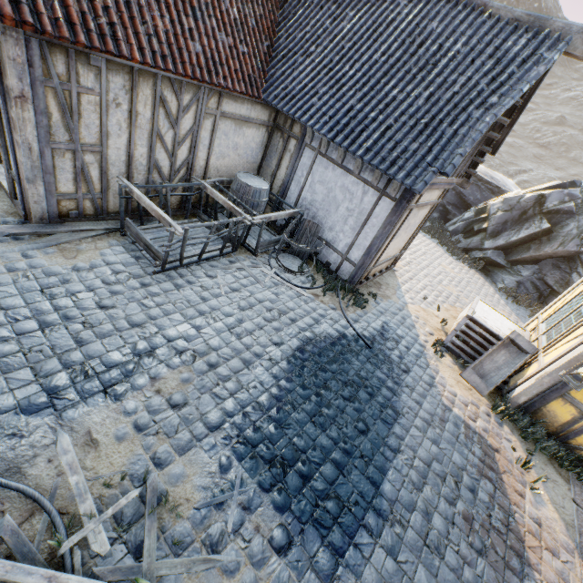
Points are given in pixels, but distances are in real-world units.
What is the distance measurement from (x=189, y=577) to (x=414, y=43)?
917 centimetres

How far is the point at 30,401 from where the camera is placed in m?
3.27

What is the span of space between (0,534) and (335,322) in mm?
5393

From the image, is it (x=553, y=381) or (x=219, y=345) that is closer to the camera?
(x=219, y=345)

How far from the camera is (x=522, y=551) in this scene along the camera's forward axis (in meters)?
4.09

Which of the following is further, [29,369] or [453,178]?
[453,178]

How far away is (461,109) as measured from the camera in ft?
17.6

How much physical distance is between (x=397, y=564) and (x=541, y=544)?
2.63 meters

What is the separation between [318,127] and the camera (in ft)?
19.8

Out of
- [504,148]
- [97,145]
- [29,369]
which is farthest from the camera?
[504,148]

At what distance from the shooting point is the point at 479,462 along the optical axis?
499cm

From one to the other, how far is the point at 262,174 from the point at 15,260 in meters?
5.98

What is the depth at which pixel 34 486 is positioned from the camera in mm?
2773

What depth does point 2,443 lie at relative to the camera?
2920 millimetres

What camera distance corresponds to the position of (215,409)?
3.98m

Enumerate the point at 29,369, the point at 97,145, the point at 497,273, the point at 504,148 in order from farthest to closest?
1. the point at 504,148
2. the point at 497,273
3. the point at 97,145
4. the point at 29,369

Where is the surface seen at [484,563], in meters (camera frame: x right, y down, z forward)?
(2.50, 3.53, 3.78)

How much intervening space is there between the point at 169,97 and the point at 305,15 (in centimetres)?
432

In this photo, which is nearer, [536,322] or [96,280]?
[96,280]

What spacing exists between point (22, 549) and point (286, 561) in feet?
7.83

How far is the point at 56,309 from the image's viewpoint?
13.8 feet

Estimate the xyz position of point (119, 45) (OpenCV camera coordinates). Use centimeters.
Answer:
(-258, -370, 438)

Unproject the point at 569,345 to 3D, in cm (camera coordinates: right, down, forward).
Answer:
(560, 109, 586)
